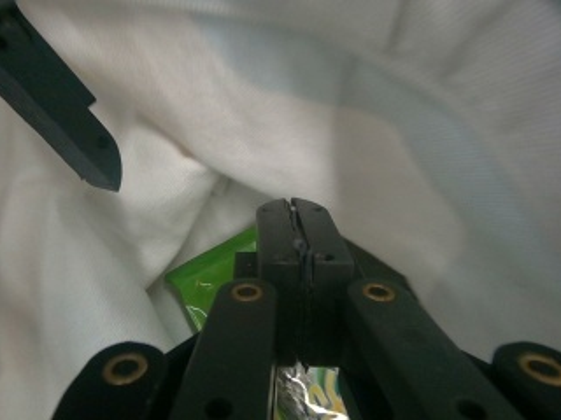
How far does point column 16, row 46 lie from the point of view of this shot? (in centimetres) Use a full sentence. Along the camera's viewing axis, point column 16, row 46 is 7.5 centimetres out.
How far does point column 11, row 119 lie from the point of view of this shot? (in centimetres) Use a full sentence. Along the camera's viewing axis, point column 11, row 119 is 12.2 centimetres out.
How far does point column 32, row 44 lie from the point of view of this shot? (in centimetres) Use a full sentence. Along the camera's viewing axis, point column 32, row 44 is 7.8 centimetres out.
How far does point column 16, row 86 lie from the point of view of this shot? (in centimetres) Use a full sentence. Along the camera's viewing axis, point column 16, row 86 is 7.6 centimetres out.
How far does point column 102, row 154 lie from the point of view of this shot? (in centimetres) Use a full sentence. Along the camera's viewing axis, point column 102, row 154 is 8.1 centimetres out.
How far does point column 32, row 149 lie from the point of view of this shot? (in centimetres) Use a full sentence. Along the camera's viewing axis, point column 32, row 149 is 12.6 centimetres out.
